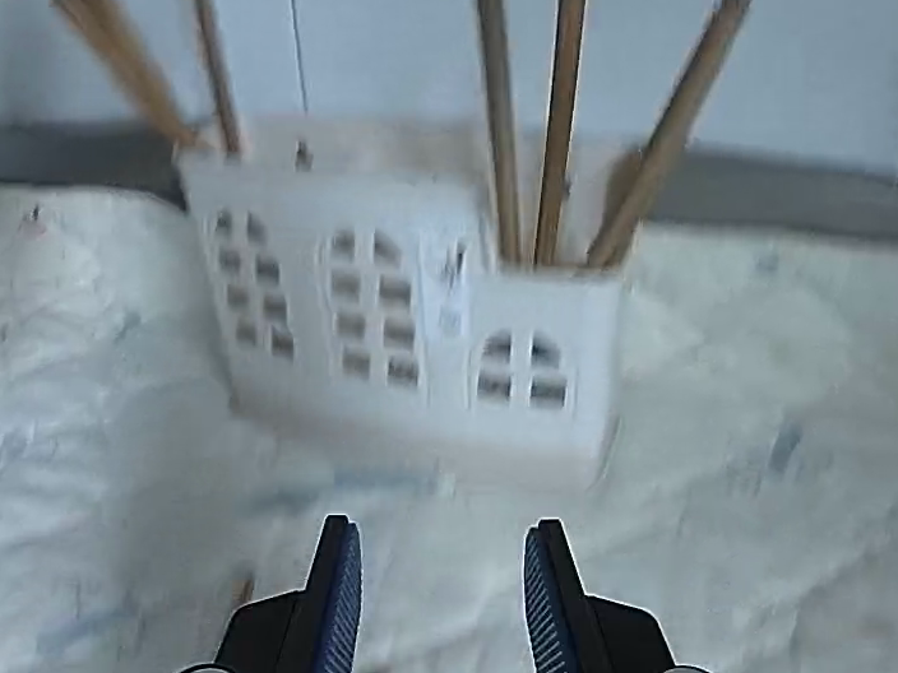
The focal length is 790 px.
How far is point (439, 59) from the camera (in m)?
0.397
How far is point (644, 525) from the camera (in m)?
0.316
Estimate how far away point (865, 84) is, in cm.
32.4
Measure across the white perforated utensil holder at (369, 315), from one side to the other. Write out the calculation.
Actual size ~ 14.8 cm
Opposite edges: (386, 453), (407, 124)
Apparent size = sqrt((407 - 386)**2 + (453 - 124)**2) = 330 px
